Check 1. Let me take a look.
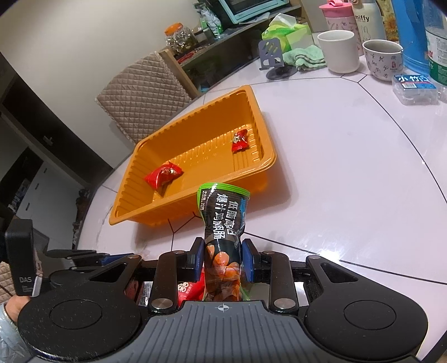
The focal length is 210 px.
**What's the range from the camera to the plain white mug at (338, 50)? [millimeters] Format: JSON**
{"estimate_mm": 292}

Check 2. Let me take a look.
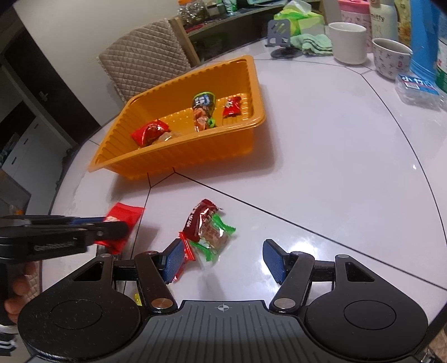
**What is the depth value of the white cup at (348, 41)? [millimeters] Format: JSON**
{"estimate_mm": 274}

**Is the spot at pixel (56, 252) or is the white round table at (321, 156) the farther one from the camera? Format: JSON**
{"estimate": "white round table at (321, 156)"}

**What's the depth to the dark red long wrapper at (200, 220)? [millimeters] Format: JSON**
{"estimate_mm": 226}

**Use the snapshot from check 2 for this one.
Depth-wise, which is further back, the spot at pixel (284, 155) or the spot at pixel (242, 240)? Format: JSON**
{"estimate": "spot at pixel (284, 155)"}

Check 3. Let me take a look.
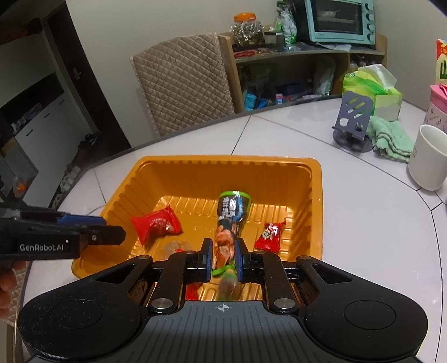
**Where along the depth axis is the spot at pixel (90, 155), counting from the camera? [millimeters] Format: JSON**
{"estimate_mm": 2217}

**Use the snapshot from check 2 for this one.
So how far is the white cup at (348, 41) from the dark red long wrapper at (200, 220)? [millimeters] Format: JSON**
{"estimate_mm": 429}

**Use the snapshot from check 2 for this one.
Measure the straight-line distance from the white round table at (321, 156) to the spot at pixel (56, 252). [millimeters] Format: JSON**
{"estimate_mm": 286}

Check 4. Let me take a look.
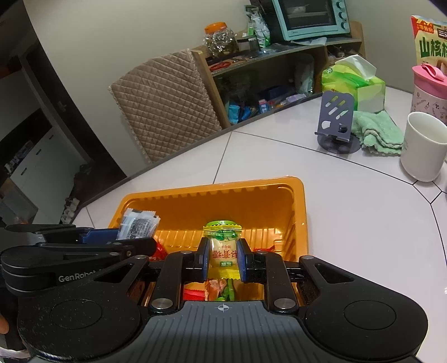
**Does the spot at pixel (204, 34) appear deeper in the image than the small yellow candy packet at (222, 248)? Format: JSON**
{"estimate": true}

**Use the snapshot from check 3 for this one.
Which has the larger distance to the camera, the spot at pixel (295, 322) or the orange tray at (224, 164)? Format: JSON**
{"estimate": "orange tray at (224, 164)"}

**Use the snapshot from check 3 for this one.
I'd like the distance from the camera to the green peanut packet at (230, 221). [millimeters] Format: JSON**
{"estimate_mm": 255}

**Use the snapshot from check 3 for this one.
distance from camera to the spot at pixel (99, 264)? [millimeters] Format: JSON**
{"estimate_mm": 234}

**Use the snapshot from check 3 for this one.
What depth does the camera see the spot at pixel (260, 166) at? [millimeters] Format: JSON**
{"estimate_mm": 258}

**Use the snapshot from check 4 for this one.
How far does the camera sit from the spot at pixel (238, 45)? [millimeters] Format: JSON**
{"estimate_mm": 774}

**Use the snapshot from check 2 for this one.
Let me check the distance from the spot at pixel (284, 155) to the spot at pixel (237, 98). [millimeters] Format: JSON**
{"estimate_mm": 145}

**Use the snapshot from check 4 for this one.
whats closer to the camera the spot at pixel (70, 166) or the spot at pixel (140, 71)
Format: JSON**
{"estimate": "spot at pixel (140, 71)"}

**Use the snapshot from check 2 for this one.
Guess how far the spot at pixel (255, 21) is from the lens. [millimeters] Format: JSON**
{"estimate_mm": 1039}

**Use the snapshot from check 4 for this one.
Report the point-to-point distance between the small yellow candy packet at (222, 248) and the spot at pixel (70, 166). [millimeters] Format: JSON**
{"estimate_mm": 3065}

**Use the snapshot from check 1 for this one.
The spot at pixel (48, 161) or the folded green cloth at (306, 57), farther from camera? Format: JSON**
{"estimate": "spot at pixel (48, 161)"}

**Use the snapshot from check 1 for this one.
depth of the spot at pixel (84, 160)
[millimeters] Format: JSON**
{"estimate_mm": 2569}

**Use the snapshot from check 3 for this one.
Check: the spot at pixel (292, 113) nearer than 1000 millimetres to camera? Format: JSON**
{"estimate": true}

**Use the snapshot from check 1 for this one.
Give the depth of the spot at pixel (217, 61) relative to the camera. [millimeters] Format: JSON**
{"estimate_mm": 1235}

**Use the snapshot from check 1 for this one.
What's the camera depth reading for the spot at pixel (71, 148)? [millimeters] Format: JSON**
{"estimate_mm": 2391}

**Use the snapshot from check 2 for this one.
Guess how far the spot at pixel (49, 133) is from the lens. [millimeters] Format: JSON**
{"estimate_mm": 2091}

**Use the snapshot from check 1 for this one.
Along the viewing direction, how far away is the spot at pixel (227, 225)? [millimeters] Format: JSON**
{"estimate_mm": 141}

